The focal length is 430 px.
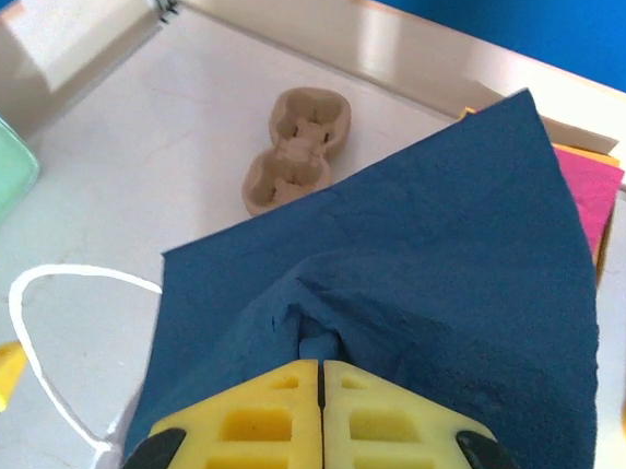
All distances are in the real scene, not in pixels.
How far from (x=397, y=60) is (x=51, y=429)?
0.67 meters

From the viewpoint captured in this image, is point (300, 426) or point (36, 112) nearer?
point (300, 426)

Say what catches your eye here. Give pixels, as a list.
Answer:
- blue paper sheet [426,261]

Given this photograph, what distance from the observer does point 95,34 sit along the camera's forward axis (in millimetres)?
760

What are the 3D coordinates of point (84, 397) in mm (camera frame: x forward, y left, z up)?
(499, 266, -190)

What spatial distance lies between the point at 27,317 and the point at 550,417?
0.61 meters

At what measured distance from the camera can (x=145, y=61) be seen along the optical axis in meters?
0.74

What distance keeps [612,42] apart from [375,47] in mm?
313

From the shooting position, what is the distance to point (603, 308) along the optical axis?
524 mm

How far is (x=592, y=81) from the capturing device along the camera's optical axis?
51.6cm

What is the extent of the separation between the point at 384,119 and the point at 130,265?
426 mm

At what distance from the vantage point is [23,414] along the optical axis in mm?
493

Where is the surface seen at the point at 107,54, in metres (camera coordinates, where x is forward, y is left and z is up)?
(0.793, 0.384, 0.337)

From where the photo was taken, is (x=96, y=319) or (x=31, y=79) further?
(x=31, y=79)

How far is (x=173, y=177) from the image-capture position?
2.071 feet

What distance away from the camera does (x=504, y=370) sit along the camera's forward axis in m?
0.12

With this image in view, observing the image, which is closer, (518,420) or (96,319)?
(518,420)

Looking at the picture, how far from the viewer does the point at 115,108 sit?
27.40 inches
